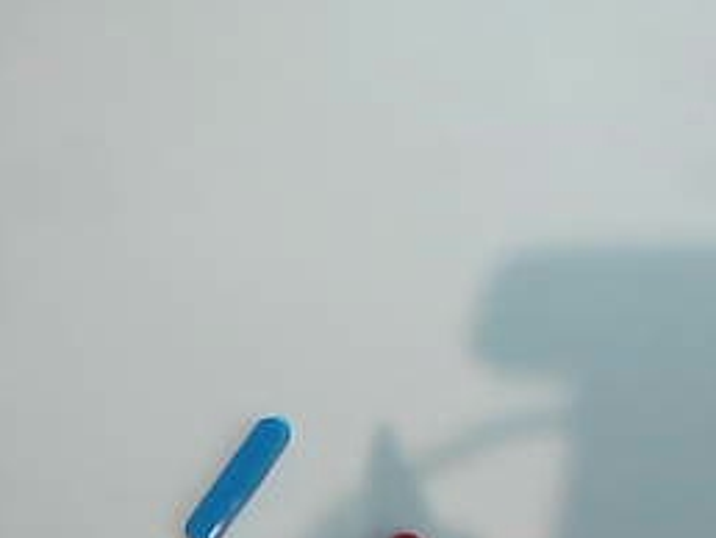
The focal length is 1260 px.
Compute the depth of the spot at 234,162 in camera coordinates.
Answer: I'd estimate 30.2 centimetres.
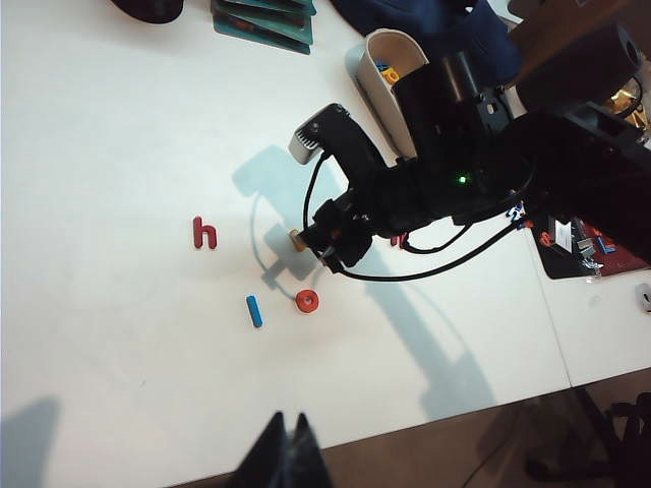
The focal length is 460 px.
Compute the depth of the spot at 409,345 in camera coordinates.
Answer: I'd estimate 53.9 centimetres.
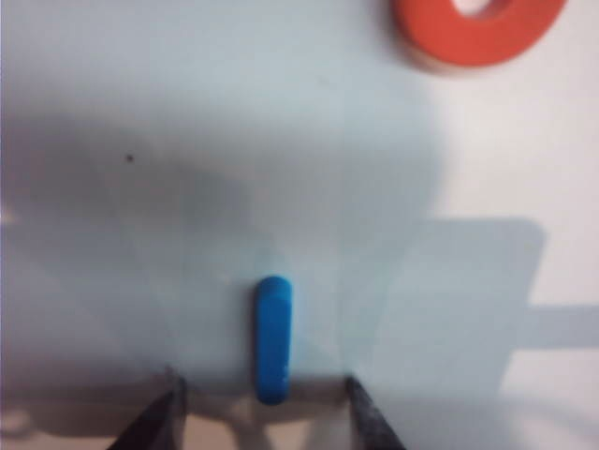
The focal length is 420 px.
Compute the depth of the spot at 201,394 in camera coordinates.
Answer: I'd estimate 9.5 centimetres.
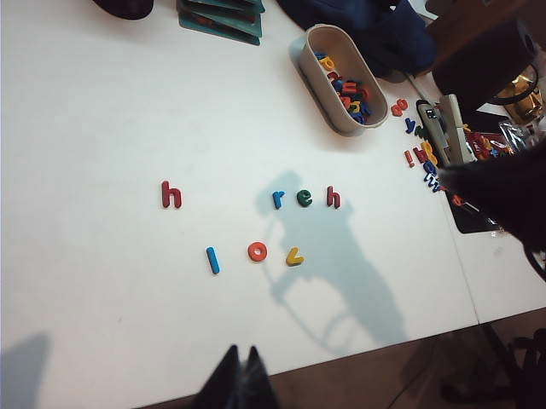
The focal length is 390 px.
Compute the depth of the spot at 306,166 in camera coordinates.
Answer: I'd estimate 58.3 centimetres.
